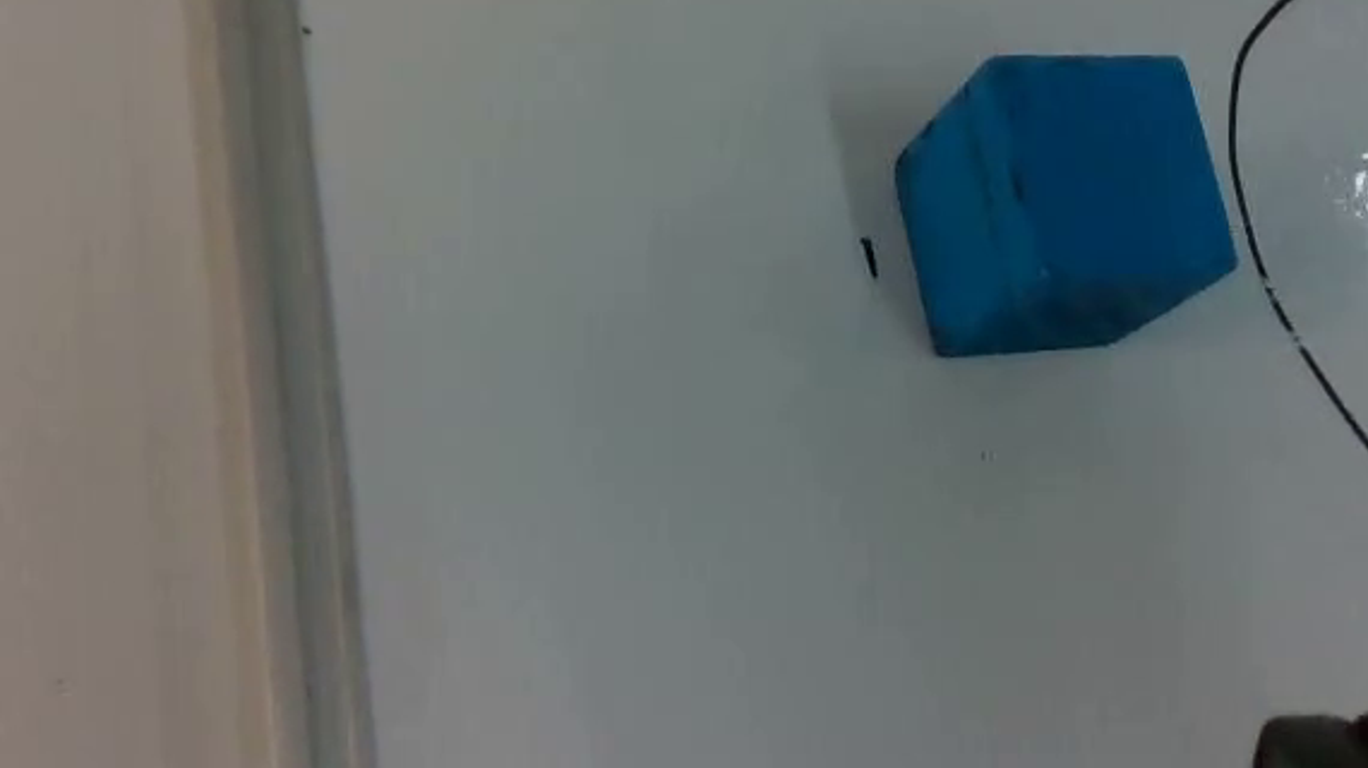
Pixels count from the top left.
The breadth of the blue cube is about 7.2 centimetres.
